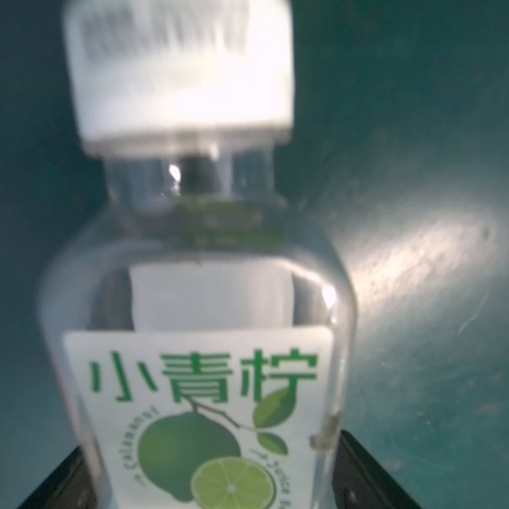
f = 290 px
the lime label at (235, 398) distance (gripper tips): 1.7 in.
